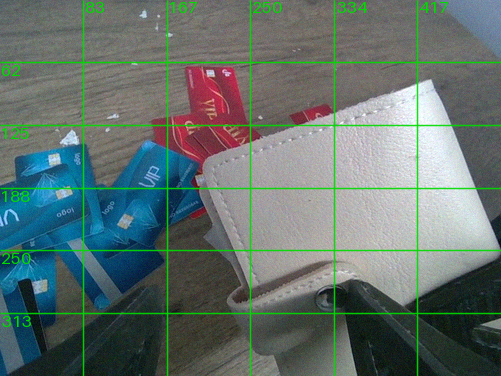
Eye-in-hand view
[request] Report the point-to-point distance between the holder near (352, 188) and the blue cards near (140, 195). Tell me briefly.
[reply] Roughly 200 millimeters.
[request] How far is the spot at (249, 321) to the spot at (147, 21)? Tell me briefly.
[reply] roughly 377 millimeters
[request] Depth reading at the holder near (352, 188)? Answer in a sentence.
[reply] It's about 86 millimeters away.
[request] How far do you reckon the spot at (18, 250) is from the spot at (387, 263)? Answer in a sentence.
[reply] It's about 238 millimeters.
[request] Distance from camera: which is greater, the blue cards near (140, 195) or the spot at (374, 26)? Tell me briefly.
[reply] The spot at (374, 26), by depth.
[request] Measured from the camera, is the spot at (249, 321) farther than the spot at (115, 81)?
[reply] no
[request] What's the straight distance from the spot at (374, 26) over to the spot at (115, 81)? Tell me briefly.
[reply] About 376 millimeters, straight-line.
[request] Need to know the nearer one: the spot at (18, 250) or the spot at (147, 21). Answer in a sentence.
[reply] The spot at (18, 250) is in front.
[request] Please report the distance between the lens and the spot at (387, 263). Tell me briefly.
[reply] Looks like 90 millimeters.
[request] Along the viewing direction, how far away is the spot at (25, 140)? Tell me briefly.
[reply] Looks like 254 millimeters.
